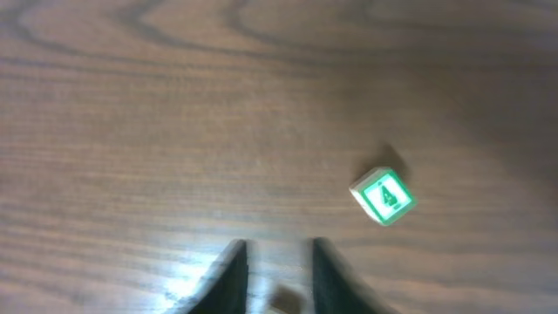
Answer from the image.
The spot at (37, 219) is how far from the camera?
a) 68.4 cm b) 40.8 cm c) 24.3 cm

c

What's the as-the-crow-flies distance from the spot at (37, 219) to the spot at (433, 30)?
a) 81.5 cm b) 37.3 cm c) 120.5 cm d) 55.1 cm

b

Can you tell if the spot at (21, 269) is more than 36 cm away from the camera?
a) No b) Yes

a

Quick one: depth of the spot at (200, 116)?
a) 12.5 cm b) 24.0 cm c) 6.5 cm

b

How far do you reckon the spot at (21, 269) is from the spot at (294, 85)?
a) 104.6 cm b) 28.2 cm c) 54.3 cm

b

